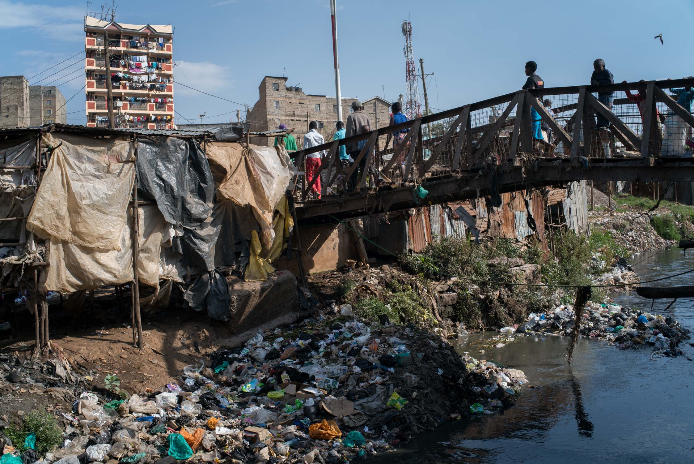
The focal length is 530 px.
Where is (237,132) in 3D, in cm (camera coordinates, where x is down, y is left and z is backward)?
(-165, 181, -884)

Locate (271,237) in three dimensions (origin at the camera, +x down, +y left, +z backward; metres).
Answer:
(0.09, 1.28, -9.09)

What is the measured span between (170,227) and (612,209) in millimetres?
21960

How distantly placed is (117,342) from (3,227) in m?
2.17

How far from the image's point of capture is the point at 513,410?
6.91 m

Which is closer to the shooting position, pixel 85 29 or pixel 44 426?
pixel 44 426

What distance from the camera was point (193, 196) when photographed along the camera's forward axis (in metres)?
8.29

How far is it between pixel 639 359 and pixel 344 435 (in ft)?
18.0

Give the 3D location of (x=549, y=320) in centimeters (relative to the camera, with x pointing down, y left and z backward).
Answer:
(180, -413, -1090)

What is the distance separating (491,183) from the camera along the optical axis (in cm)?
718

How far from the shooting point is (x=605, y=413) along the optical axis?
6727 mm

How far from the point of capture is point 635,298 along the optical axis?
12.9 m

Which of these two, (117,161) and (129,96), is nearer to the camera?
(117,161)

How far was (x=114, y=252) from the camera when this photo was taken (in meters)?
7.41

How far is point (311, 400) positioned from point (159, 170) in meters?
4.04

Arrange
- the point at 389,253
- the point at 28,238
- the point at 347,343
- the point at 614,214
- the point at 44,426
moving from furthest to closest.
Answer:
the point at 614,214, the point at 389,253, the point at 347,343, the point at 28,238, the point at 44,426

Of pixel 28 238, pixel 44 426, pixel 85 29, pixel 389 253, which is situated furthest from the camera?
pixel 85 29

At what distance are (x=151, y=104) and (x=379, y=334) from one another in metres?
48.8

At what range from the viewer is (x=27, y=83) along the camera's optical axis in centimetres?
4216

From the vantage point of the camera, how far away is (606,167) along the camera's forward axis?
630 centimetres

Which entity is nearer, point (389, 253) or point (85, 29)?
point (389, 253)

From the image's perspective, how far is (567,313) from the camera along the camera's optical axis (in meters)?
11.0

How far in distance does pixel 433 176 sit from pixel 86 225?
4.95m
